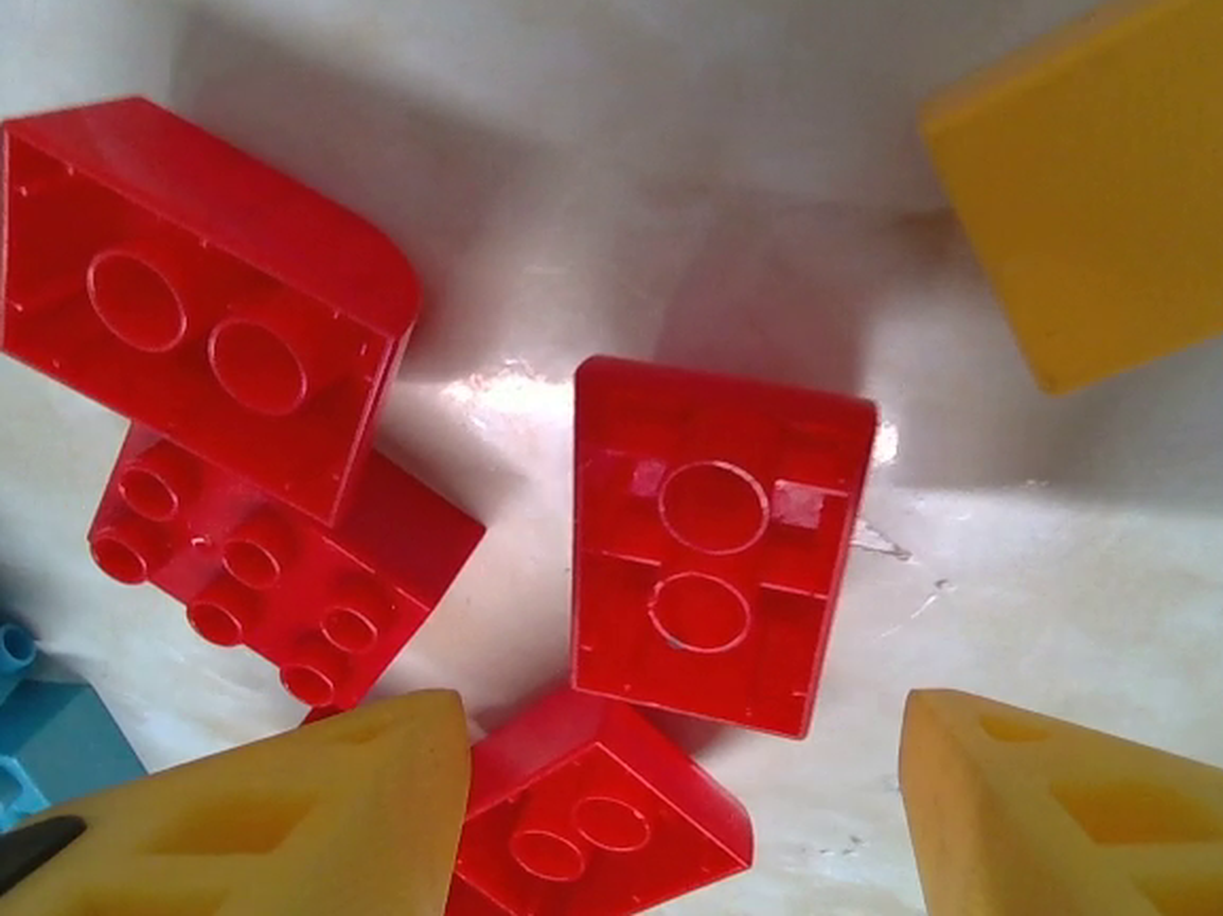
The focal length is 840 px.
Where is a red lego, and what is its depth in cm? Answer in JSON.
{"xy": [181, 280], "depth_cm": 9.5}
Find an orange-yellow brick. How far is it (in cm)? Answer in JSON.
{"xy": [1147, 168], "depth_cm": 7.4}
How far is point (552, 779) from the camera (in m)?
0.122
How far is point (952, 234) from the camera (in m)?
0.095
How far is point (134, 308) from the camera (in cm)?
9.9
